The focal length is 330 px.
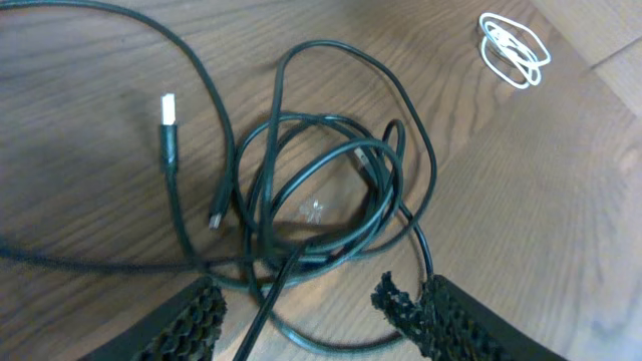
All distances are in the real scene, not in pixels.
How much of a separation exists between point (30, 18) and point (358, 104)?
21.2 cm

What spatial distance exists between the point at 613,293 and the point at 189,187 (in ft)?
1.24

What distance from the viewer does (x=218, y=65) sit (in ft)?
0.73

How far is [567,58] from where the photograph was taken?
478 mm

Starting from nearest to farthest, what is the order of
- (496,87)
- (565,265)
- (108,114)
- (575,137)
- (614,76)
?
1. (108,114)
2. (565,265)
3. (496,87)
4. (575,137)
5. (614,76)

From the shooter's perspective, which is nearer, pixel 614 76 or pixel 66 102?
pixel 66 102

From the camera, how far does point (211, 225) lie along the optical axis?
0.581 feet

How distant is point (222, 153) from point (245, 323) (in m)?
0.10

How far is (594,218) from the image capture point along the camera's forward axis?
33.7cm

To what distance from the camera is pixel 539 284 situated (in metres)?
0.26

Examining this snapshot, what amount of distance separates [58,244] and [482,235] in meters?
0.27

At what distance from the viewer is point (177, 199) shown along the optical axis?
0.17m

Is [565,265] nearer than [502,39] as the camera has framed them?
Yes

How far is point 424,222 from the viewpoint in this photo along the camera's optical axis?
0.24 metres

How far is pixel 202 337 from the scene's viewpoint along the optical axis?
0.279ft

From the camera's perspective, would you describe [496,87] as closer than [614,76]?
Yes

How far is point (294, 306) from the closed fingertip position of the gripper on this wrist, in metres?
0.09

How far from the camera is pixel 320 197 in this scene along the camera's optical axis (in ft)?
0.70

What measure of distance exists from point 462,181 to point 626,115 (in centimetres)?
40.5

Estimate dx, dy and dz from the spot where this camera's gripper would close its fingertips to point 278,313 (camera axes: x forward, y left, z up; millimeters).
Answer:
(79, 23, -37)

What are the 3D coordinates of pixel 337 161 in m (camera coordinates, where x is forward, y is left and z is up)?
(0.231, -0.010, 0.013)

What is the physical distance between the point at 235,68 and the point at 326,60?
7.8 centimetres

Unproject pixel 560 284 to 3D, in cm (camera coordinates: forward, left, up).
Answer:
(27.4, -20.1, -8.8)

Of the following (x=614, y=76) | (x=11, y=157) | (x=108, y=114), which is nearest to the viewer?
(x=11, y=157)

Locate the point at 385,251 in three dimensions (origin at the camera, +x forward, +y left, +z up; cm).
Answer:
(21.7, -4.1, -4.7)

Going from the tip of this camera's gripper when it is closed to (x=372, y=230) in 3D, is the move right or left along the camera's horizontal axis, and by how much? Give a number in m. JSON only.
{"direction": "right", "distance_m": 0.031}

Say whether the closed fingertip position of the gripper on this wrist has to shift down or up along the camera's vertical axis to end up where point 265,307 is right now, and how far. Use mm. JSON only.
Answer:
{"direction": "down", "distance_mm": 31}
